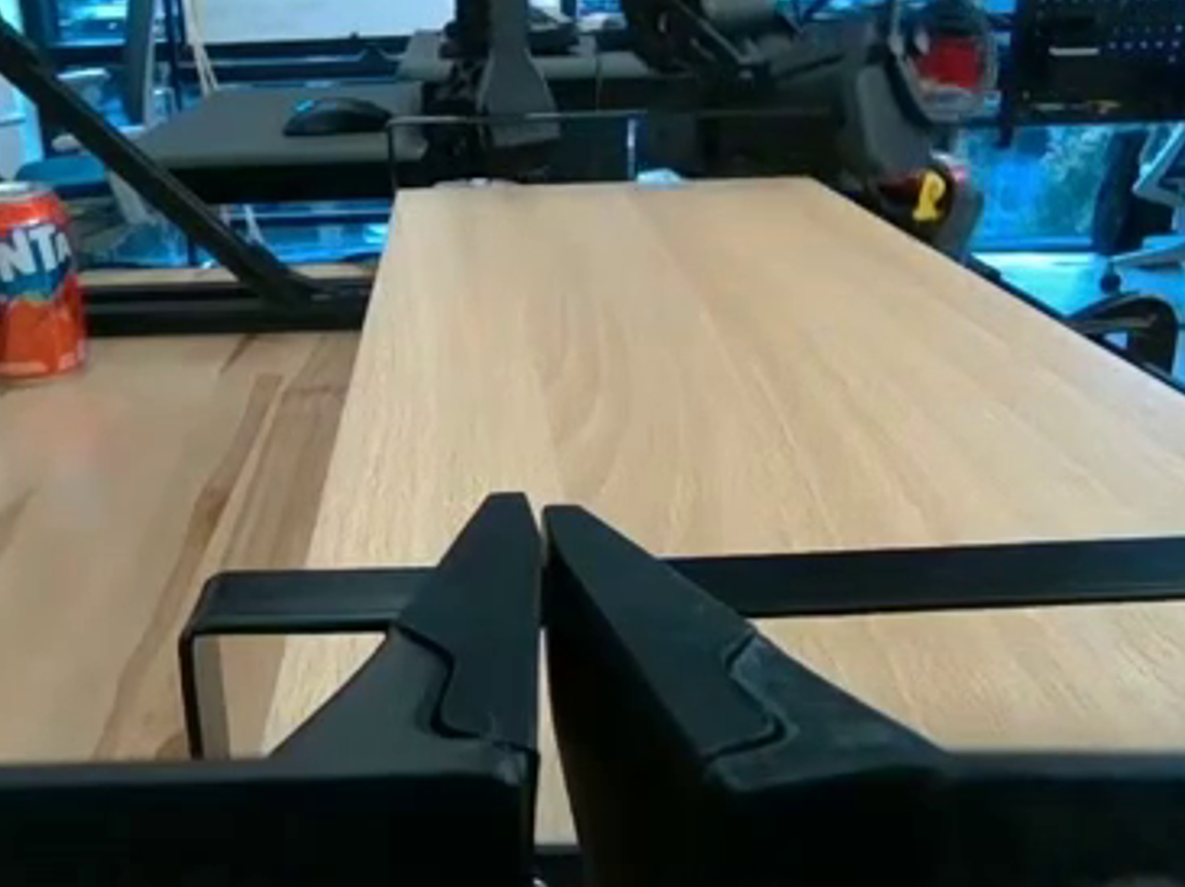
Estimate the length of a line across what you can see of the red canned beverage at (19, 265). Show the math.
Actual span ≈ 12.8 cm
Opposite edges: (6, 181), (38, 376)
Span in the image = sqrt((38 - 6)^2 + (376 - 181)^2) = 198 px
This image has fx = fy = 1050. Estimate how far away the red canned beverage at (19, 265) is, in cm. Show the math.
Distance from the camera = focal length * actual span / span in the image = 1050 * 12.8 / 198 = 67.9 cm
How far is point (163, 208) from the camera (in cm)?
74.7
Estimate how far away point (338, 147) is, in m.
1.197
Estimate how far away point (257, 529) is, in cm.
49.8
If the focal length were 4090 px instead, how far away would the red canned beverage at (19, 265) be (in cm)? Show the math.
Distance from the camera = focal length * actual span / span in the image = 4090 * 12.8 / 198 = 264.4 cm
